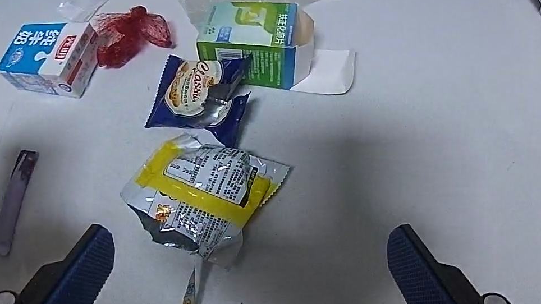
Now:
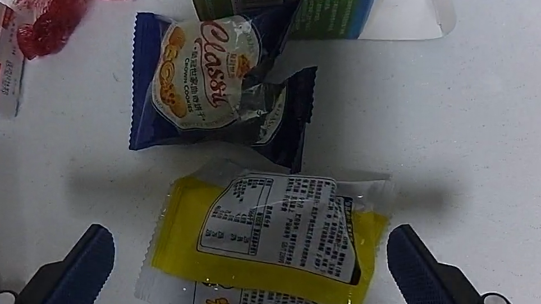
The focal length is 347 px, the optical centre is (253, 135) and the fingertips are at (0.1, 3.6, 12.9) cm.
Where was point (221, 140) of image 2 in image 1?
[196, 127]
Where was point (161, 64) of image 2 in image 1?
[174, 80]
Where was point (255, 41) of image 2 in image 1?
[219, 72]
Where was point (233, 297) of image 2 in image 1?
[174, 206]
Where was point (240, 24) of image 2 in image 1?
[215, 63]
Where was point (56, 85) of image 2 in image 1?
[111, 85]
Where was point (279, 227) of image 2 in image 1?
[209, 168]
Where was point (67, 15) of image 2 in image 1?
[129, 48]
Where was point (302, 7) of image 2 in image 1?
[253, 62]
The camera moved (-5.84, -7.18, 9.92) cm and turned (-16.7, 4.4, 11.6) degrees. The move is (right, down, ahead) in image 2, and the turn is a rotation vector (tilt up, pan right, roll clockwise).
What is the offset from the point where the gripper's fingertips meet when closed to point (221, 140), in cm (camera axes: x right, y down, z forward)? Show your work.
In image 1: (196, 127)
Lens distortion: small
Corrected for the turn = (196, 127) rotated by (16.7, -4.4, -11.6) degrees = (154, 37)
Shift in y = 37 - 140 = -103 px
Pixels from centre = 37 - 135 = -98 px
Depth = (focal length * move down - pixels from centre * move ahead) / shift = (347 * (-7.18) - (-98) * 9.92) / (-103) = (-2491.46 - (-972.16)) / (-103) = -1519.3 / (-103) = 14.8 cm
Right of the camera = (x - centre x) * depth / focal length = (221 - 253) * 14.8 / 347 = -1.4 cm
Down from the camera = (y - centre y) * depth / focal length = (140 - 135) * 14.8 / 347 = 0.2 cm
From the fingertips = (right, down, depth) - fingertips = (-1.4, 0.2, 14.8) - (0.1, 3.6, 12.9) = (-1.5, -3.4, 1.9) cm
Would closing now pinch that exact spot? no
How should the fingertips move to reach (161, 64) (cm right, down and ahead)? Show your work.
In image 1: (174, 80)
Lens distortion: small
Corrected for the turn = (174, 80) rotated by (16.7, -4.4, -11.6) degrees = (115, -11)
Shift in y = -11 - 64 = -75 px
Pixels from centre = -11 - 135 = -146 px
Depth = (focal length * move down - pixels from centre * move ahead) / shift = (347 * (-7.18) - (-146) * 9.92) / (-75) = (-2491.46 - (-1448.32)) / (-75) = -1043.14 / (-75) = 13.9 cm
Right of the camera ≈ -3.8 cm
Down from the camera ≈ -3.0 cm
From the fingertips = (right, down, depth) - fingertips = (-3.8, -3.0, 13.9) - (0.1, 3.6, 12.9) = (-3.9, -6.6, 1.0) cm
Would closing now pinch that exact spot? no
